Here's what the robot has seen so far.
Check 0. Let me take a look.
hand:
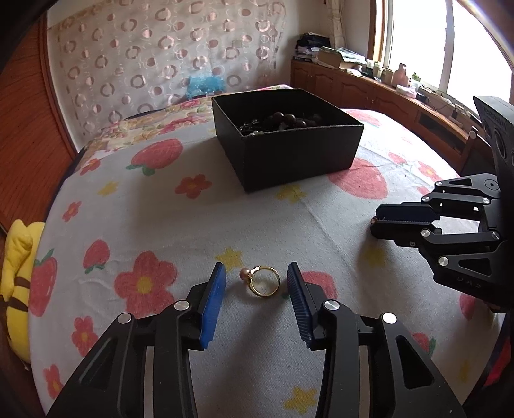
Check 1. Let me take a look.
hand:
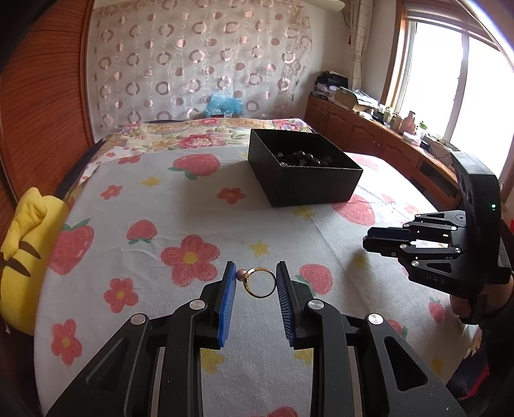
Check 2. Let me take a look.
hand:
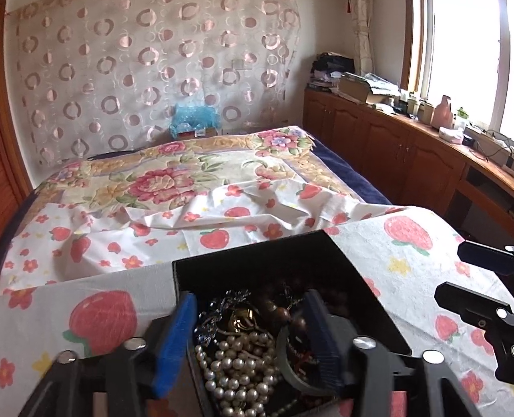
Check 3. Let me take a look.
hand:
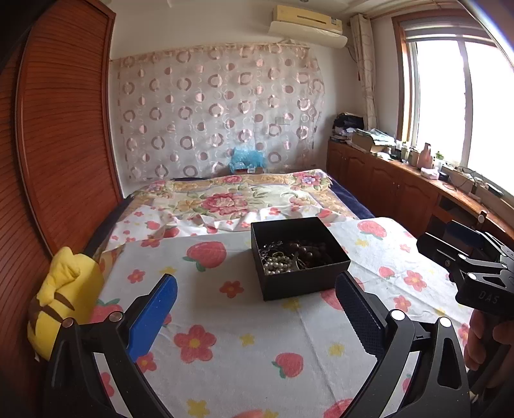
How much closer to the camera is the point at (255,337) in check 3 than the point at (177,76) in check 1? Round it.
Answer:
122cm
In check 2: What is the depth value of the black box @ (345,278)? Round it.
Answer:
18cm
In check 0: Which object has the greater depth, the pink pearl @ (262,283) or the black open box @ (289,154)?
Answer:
The black open box
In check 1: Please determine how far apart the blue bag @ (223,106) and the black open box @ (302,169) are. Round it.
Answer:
195cm
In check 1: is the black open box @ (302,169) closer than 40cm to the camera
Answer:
Yep
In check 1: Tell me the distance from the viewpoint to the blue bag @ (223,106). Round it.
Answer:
178cm
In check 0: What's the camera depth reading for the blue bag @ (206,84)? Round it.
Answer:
156cm
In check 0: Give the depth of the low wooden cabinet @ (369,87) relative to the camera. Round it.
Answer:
104cm
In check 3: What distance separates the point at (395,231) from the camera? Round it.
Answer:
41cm
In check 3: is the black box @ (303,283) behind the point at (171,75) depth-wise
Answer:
Nope
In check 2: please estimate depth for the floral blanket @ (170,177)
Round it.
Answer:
98cm
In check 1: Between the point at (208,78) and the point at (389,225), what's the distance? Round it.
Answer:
206cm
